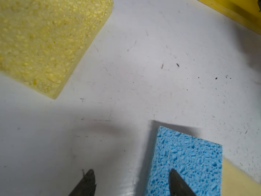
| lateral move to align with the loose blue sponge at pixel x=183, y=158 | 2 inches to the right |
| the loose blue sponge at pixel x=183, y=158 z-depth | 5 inches |
